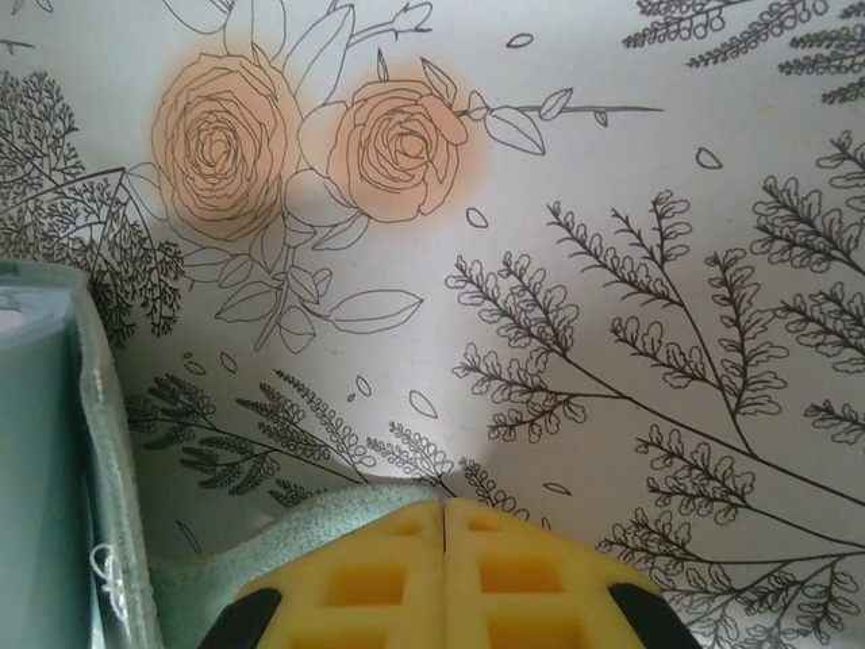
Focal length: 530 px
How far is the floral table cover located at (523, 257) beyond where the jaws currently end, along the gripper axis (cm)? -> 1.9 centimetres.
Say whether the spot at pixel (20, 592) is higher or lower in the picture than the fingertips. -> Lower.
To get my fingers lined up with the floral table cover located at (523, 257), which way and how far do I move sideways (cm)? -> Right 1.4 centimetres.
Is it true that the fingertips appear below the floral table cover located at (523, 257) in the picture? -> Yes.
